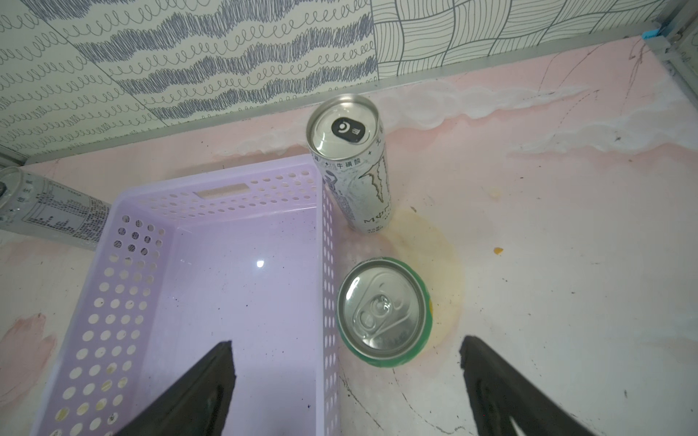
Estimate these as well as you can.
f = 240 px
If this photo were rotated 180 degrees, would the lavender perforated plastic basket at pixel (x=212, y=267) end up left of centre?
no
Between the lavender perforated plastic basket at pixel (x=212, y=267) and the image centre, which has the larger pixel x-coordinate, the object or the centre?
the centre
